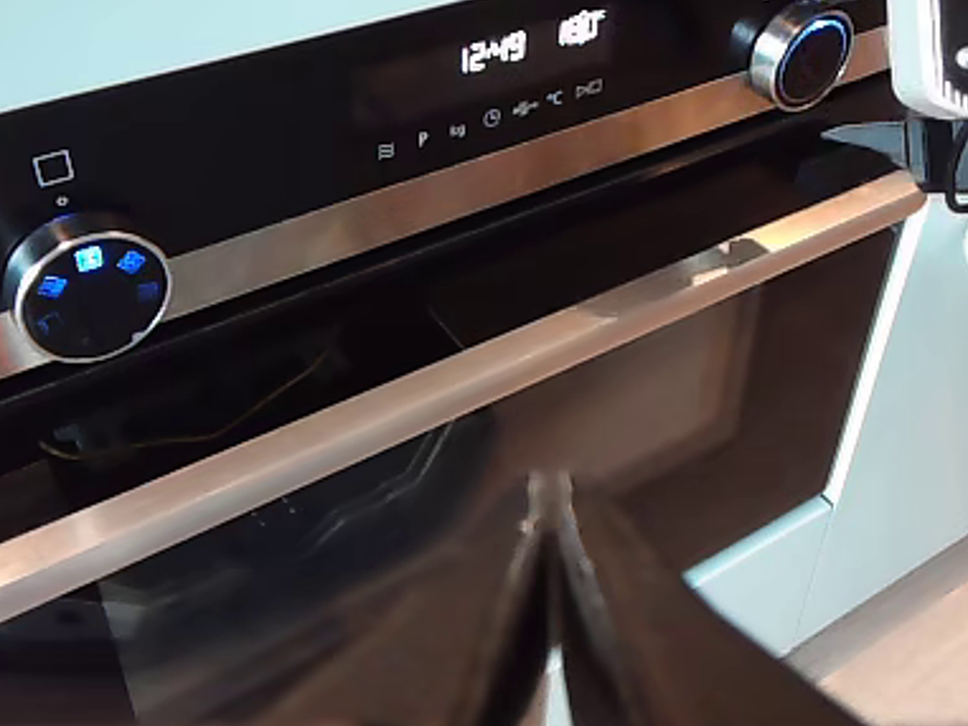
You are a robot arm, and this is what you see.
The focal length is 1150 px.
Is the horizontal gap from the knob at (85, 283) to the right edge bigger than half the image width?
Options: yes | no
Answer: yes
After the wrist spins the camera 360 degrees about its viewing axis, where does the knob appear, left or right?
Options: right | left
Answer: left
